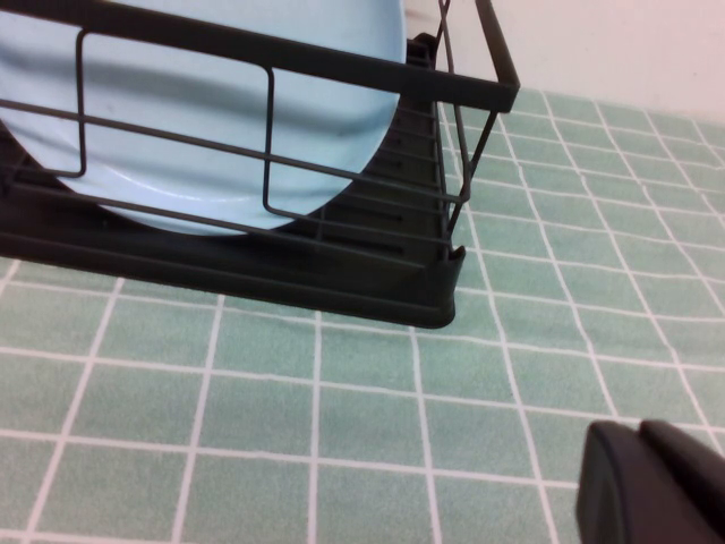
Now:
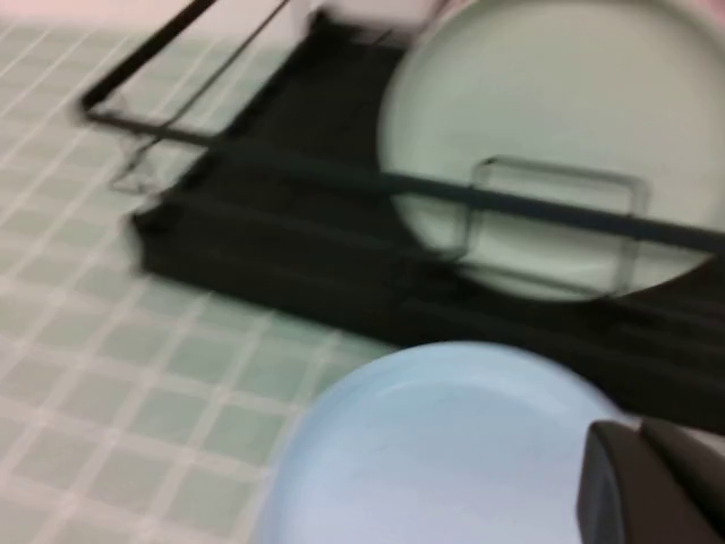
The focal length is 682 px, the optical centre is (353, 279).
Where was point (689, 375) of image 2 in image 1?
[350, 274]
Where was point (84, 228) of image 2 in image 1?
out of view
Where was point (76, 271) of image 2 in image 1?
out of view
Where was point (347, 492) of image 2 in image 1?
out of view
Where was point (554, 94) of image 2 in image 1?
out of view
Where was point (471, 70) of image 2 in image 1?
out of view
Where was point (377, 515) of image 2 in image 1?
out of view
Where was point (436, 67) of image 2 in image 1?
out of view
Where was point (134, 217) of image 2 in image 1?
out of view
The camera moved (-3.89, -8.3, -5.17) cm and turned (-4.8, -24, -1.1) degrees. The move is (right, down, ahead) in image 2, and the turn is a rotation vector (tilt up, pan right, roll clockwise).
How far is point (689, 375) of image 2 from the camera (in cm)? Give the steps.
Match in image 1: (350, 274)
Lens distortion: small
Corrected for the turn = (350, 274) rotated by (4.8, 24, 1.1) degrees = (655, 216)
Shift in y = 216 - 375 = -159 px
Pixels from centre = 216 - 279 = -63 px
Depth = (focal length * move down - pixels from centre * move ahead) / shift = (682 * (-8.3) - (-63) * (-5.17)) / (-159) = (-5660.6 - 325.71) / (-159) = -5986.31 / (-159) = 37.6 cm
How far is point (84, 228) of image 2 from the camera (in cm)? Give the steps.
Match in image 1: out of view, so can't triangulate
Depth by eye ≈ 51.6 cm
